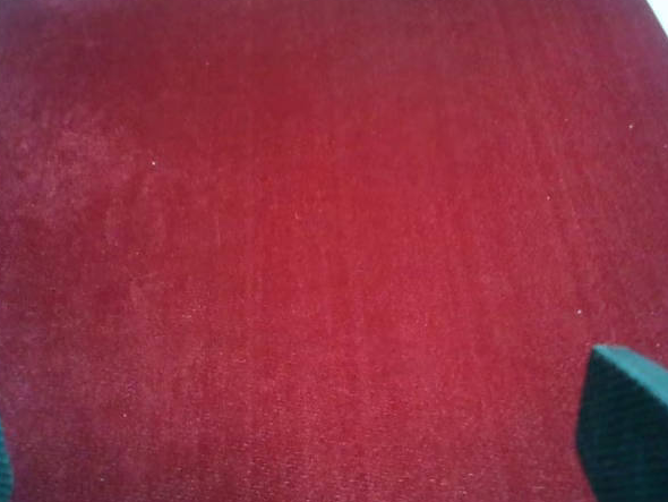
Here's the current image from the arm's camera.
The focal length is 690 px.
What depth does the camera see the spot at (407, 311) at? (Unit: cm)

~40.9 cm

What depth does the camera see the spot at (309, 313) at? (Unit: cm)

~41.1 cm

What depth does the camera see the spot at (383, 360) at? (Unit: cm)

~39.2 cm

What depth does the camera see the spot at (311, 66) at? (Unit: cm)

~52.7 cm

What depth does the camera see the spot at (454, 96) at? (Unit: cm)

~50.4 cm

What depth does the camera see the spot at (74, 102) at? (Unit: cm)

~51.5 cm

